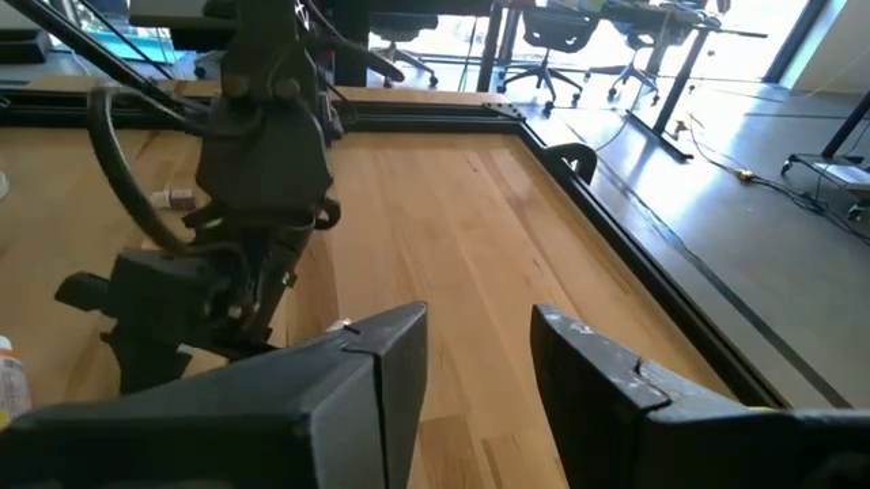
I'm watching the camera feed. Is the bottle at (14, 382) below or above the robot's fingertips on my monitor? Below.
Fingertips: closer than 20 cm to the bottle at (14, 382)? No.
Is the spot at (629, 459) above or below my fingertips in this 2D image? Below.
